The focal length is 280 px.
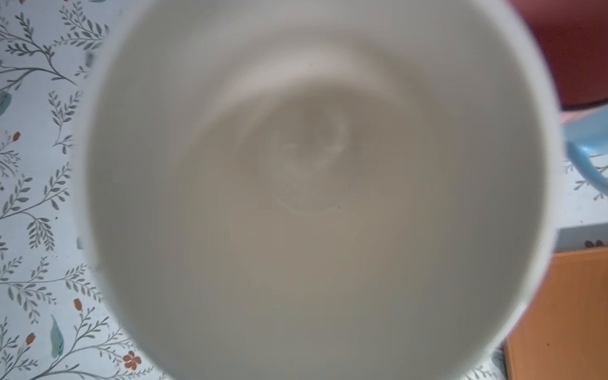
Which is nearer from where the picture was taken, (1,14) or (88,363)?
(88,363)

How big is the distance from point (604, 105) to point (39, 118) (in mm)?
374

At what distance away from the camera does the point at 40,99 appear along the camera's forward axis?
251 millimetres

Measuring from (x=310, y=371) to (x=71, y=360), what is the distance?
0.265 m

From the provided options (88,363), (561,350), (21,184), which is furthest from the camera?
(21,184)

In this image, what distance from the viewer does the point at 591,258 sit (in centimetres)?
20.0

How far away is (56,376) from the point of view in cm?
22.3

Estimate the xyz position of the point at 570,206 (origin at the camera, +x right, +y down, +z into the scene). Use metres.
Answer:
(0.196, 0.012, 0.209)

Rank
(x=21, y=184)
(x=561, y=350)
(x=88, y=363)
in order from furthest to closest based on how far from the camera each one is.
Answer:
(x=21, y=184) → (x=88, y=363) → (x=561, y=350)

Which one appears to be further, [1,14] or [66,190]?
[1,14]

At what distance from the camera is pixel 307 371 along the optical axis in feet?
0.231

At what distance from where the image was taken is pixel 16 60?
0.257m

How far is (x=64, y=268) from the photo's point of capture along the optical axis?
9.16 inches

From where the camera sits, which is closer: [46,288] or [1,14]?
[46,288]

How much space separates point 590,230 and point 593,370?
3.60 inches

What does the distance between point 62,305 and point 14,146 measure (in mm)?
141

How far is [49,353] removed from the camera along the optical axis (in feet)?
0.740

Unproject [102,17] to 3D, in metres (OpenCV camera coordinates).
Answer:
(-0.180, -0.144, 0.255)

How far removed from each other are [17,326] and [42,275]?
0.046 m

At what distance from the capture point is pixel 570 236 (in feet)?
0.679

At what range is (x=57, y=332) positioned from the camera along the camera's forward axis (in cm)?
22.7

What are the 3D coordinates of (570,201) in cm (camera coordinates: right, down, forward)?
(19.6, 0.9, 21.0)
